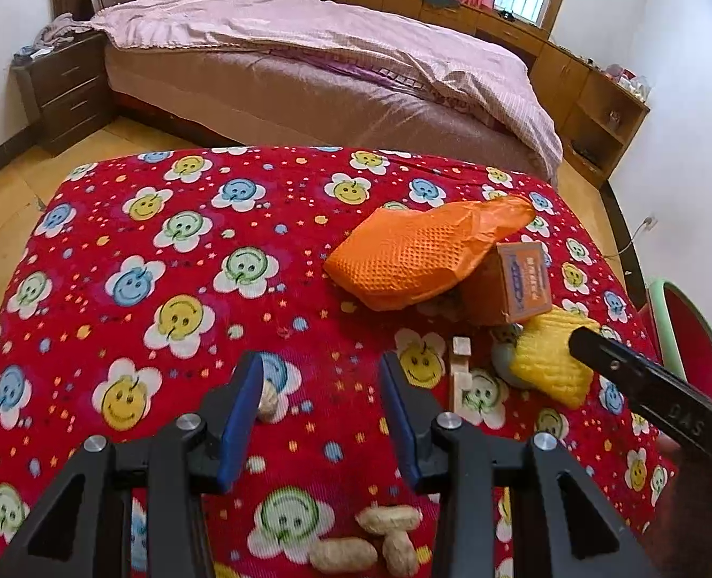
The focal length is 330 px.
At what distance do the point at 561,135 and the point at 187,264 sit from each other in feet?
9.583

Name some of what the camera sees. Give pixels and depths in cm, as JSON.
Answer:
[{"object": "orange box", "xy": [516, 290], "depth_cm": 16.5}, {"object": "bench", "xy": [125, 242], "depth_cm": 18.0}]

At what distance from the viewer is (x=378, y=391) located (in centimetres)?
16.4

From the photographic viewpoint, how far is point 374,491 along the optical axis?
132 millimetres

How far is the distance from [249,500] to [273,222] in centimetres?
17.2

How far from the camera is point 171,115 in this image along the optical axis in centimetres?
103.3

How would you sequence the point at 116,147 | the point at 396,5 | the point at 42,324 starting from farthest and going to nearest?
the point at 396,5, the point at 116,147, the point at 42,324

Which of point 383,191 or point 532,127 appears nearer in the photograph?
point 383,191

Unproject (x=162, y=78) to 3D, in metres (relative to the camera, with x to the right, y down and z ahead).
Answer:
(-0.713, -0.797, 0.894)

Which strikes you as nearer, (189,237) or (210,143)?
(189,237)

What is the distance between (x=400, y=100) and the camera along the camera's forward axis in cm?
73.1

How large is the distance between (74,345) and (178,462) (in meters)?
0.137

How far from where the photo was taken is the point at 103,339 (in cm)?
14.1

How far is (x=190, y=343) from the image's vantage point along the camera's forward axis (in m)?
0.156

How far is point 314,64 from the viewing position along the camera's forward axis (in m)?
0.758

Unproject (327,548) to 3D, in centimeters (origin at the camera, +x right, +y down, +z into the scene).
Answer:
(-0.9, 11.0, 10.8)

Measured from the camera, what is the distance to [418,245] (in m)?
0.174

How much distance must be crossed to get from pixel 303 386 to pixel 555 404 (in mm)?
162
